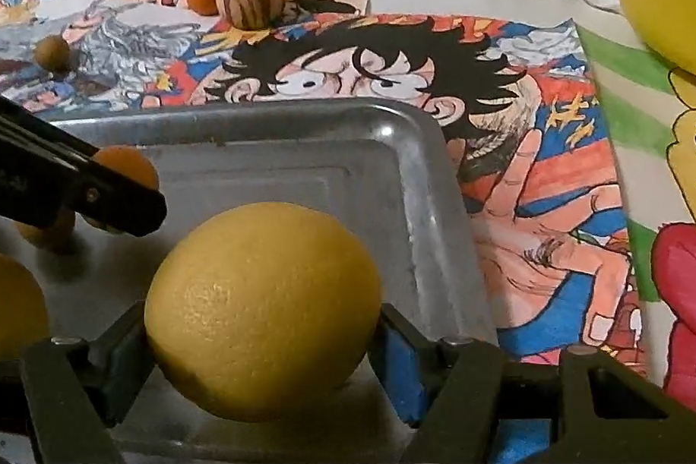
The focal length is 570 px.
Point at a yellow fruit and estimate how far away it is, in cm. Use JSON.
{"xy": [263, 307], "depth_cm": 11.3}
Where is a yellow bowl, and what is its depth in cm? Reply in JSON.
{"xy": [694, 3], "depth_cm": 24.4}
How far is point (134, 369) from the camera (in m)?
0.114
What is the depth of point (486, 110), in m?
0.286
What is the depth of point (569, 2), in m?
0.397
